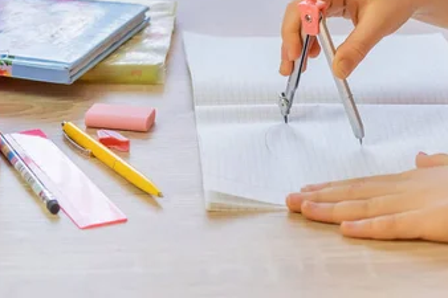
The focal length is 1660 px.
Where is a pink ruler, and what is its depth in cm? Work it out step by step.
Pixel: (65, 180)
Edge pixels: (16, 133), (109, 224)
Size in pixels = √((109 − 16)² + (224 − 133)²) = 130 px
Real size ≈ 8.1 cm
Depth = focal length × real size / size in pixels = 1660 × 8.1 / 130 = 103.4 cm
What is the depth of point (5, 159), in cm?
107.1
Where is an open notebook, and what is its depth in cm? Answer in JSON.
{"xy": [318, 122], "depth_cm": 112.2}
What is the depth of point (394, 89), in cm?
118.3
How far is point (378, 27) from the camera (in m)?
1.158
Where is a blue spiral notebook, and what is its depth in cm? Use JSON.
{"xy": [12, 25], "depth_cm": 125.9}
